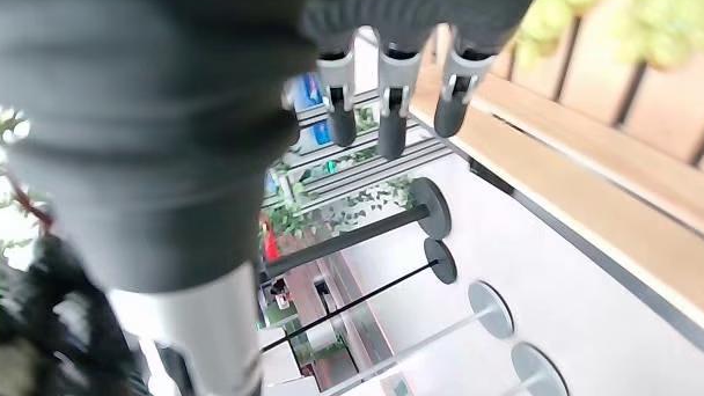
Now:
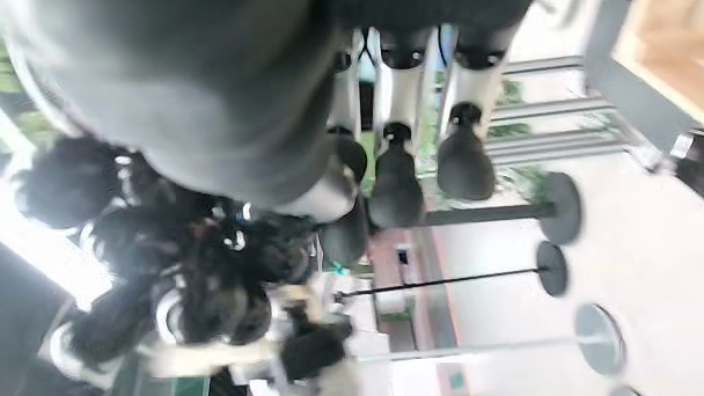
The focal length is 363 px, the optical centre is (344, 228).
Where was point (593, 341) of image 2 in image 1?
[487, 312]
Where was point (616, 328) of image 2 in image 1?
[500, 296]
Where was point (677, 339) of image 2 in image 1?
[542, 291]
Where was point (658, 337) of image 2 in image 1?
[529, 294]
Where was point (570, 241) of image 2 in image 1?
[447, 233]
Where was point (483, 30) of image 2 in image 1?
on the gripper
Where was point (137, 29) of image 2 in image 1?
on the gripper
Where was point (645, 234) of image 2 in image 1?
[493, 213]
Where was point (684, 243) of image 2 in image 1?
[521, 213]
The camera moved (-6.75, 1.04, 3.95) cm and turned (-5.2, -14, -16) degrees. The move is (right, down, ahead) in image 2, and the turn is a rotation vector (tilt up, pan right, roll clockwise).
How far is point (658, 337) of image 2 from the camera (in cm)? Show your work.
In image 1: (529, 294)
Lens distortion: small
Corrected for the turn = (529, 294) rotated by (5.2, 14, 16) degrees = (626, 338)
Parallax in x = 626 − 658 = -32 px
Pixels from centre = 626 − 344 = 282 px
Depth = (focal length × move right − pixels from centre × move ahead) / parallax = (363 × (-6.75) − 282 × 3.95) / (-32) = (-2450.25 − 1113.9) / (-32) = -3564.15 / (-32) = 111.4 cm
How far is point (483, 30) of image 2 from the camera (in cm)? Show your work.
In image 1: it moves with the camera, so can't triangulate
Depth ≈ 8.4 cm
